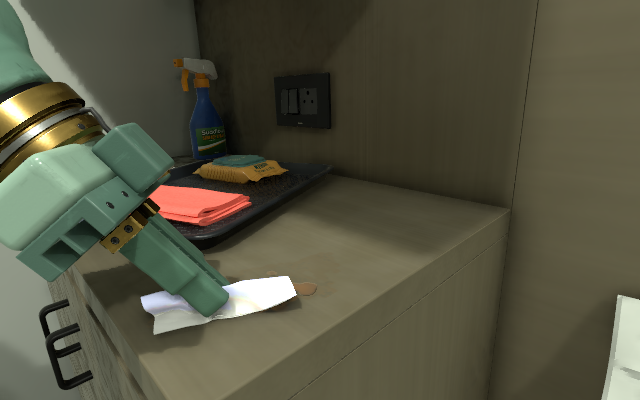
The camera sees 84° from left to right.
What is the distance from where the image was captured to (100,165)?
19.8cm

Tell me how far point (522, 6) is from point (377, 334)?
14.67 inches

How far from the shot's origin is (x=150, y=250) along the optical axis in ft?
0.722

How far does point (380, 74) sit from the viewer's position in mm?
534

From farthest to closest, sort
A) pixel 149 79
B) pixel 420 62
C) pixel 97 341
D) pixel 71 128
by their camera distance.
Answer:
pixel 149 79, pixel 420 62, pixel 97 341, pixel 71 128

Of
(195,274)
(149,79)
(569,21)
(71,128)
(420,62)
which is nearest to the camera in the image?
(71,128)

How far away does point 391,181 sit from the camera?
56.4cm

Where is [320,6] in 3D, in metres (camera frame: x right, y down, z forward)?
(0.001, -0.316, 0.587)

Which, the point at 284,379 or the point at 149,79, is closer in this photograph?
the point at 284,379

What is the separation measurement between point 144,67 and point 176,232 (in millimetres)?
726

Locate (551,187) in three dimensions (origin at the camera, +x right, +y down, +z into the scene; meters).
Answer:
(0.261, -0.014, 0.405)

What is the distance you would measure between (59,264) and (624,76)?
47.1 cm

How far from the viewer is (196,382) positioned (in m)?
0.194

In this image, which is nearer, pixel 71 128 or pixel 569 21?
pixel 71 128

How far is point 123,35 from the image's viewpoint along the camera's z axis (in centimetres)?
78.2

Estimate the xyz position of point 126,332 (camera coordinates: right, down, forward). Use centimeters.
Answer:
(-12.8, 8.7, 23.7)

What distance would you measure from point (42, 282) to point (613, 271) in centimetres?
98.5

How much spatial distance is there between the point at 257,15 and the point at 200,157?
33.2 cm

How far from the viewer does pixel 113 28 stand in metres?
0.766

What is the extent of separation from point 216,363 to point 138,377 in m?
0.063

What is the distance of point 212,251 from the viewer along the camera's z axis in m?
0.354

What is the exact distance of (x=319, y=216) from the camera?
44.0cm

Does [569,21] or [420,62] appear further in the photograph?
[420,62]
